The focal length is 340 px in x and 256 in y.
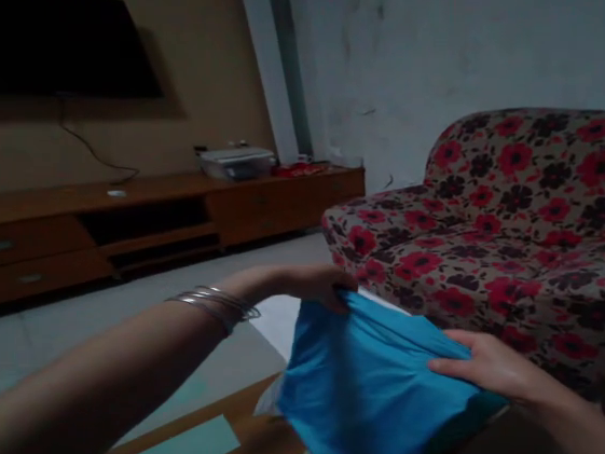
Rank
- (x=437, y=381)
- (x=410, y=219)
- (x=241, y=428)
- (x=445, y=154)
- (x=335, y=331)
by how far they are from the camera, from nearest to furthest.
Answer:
(x=437, y=381)
(x=335, y=331)
(x=241, y=428)
(x=410, y=219)
(x=445, y=154)

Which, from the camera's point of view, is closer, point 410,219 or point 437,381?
point 437,381

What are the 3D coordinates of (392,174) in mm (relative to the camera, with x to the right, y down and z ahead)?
(538, -425, 2108)

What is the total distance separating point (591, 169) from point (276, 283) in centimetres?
121.9

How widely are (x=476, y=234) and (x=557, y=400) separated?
111.7 cm

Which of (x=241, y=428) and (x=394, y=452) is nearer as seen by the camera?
(x=394, y=452)

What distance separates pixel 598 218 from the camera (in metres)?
0.957

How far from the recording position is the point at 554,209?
1.067m

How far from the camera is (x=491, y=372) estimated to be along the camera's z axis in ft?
0.767

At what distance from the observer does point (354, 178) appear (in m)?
2.396

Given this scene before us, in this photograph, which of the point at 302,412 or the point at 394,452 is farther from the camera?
the point at 302,412

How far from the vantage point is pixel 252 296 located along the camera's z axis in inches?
12.04

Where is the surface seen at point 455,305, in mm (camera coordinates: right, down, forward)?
(443, 300, 901)

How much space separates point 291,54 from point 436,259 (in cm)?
202.6

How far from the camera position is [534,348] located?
727 mm

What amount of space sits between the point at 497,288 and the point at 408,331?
0.644 meters

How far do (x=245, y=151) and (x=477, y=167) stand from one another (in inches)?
58.65

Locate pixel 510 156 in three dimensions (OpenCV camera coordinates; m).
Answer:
(0.776, -0.369, 1.226)

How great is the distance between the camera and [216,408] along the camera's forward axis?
32.17 inches

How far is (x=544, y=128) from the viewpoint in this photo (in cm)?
113.7

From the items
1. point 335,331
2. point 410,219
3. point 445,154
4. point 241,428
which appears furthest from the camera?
point 445,154

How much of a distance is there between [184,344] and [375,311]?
19.2cm

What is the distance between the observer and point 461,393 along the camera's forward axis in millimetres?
248
